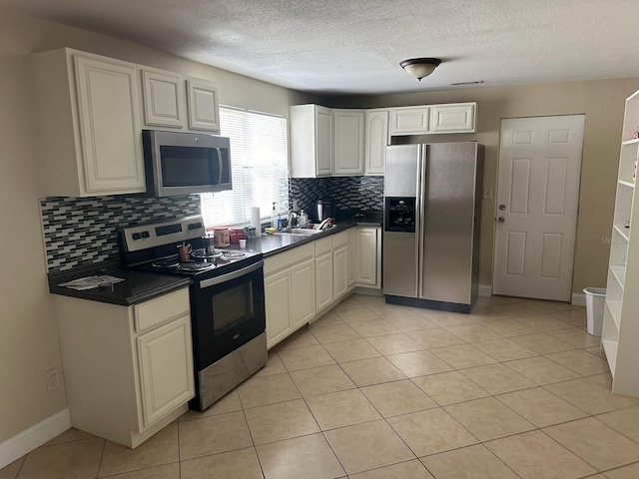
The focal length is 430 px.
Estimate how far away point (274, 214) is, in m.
4.320
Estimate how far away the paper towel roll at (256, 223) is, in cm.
384.0
